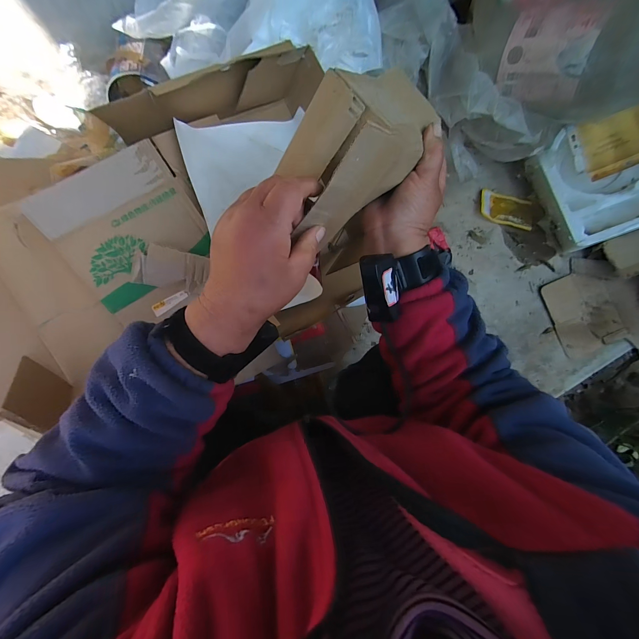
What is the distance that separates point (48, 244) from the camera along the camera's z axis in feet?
1.362

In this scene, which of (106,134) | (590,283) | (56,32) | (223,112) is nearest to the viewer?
(106,134)

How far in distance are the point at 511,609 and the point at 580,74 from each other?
753 millimetres

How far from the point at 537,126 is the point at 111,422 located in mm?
866

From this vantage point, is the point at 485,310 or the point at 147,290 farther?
the point at 485,310

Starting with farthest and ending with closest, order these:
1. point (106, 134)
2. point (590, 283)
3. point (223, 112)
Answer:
point (590, 283), point (223, 112), point (106, 134)

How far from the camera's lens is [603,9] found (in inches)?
18.23

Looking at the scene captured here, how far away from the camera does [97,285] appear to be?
438 millimetres

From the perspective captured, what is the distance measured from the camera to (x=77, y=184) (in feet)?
1.345

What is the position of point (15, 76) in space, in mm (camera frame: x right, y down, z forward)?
(-636, -508, 635)

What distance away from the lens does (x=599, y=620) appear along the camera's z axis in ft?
0.434

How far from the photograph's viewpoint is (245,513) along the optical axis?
224mm

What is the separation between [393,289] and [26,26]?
0.939 m

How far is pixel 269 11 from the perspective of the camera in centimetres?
54.5

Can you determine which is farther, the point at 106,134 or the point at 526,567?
the point at 106,134

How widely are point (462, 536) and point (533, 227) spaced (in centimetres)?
88.7

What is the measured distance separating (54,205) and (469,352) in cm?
54.7

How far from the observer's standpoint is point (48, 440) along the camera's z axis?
243mm

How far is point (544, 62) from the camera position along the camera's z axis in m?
0.532

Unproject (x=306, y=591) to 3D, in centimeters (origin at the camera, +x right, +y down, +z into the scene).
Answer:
(-0.7, 14.6, 16.3)

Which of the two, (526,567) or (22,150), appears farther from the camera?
(22,150)

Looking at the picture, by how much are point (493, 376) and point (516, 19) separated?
66.1 centimetres

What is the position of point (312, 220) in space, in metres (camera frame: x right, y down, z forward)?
(-0.006, -0.086, 0.263)
